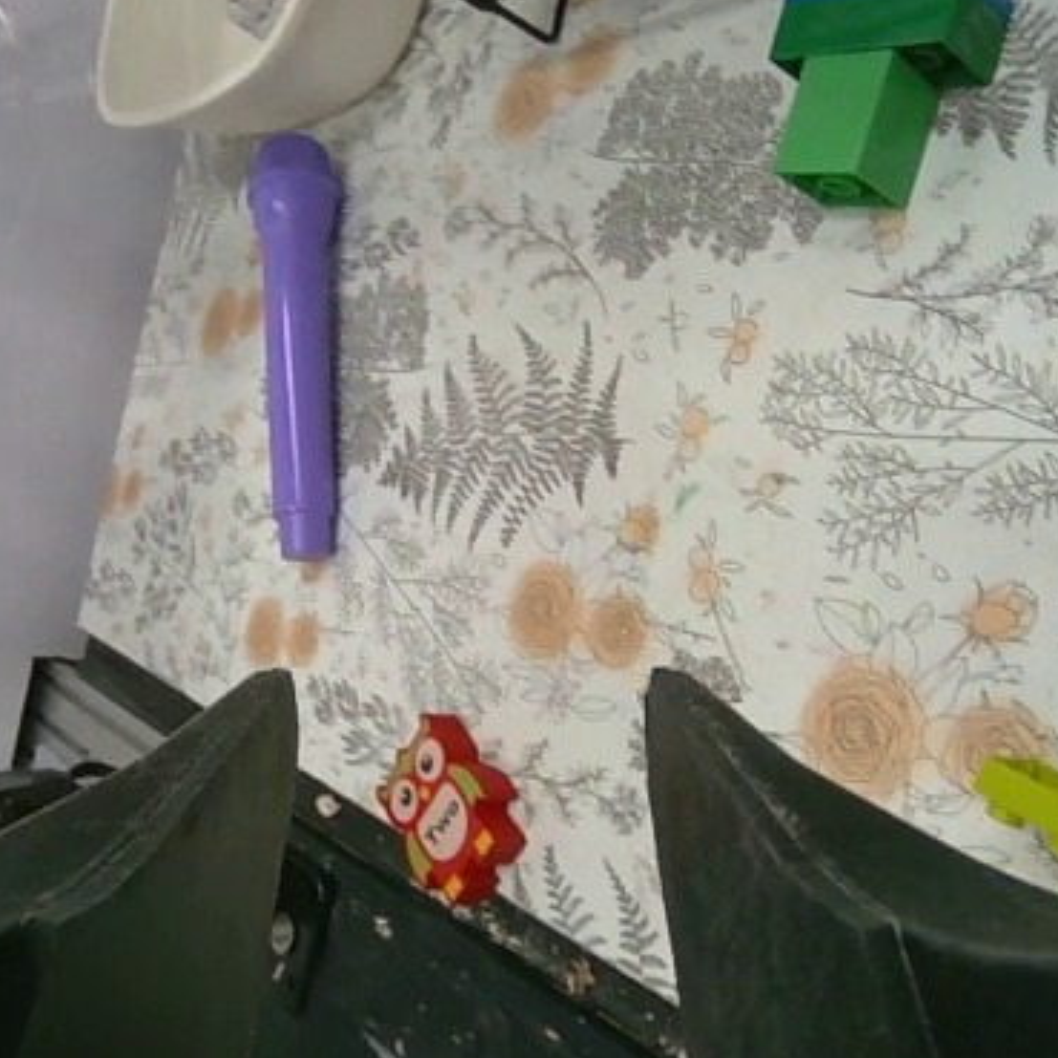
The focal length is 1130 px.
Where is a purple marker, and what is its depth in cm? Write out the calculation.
Position in the image: (296, 196)
Edges: (296, 133), (296, 560)
Span in pixels = 560 − 133 = 427 px
Physical span ≈ 23.0 cm
Distance = focal length × physical span ÷ span in pixels = 1130 × 23.0 ÷ 427 = 60.9 cm
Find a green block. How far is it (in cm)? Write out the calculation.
Position in the image: (864, 110)
Edges: (793, 108), (925, 149)
Span in pixels = √((925 − 793)² + (149 − 108)²) = 138 px
Physical span ≈ 4.3 cm
Distance = focal length × physical span ÷ span in pixels = 1130 × 4.3 ÷ 138 = 35.2 cm
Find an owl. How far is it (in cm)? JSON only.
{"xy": [451, 798], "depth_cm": 45.1}
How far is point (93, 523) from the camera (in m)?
0.851
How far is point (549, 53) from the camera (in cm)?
50.6
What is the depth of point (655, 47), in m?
0.454
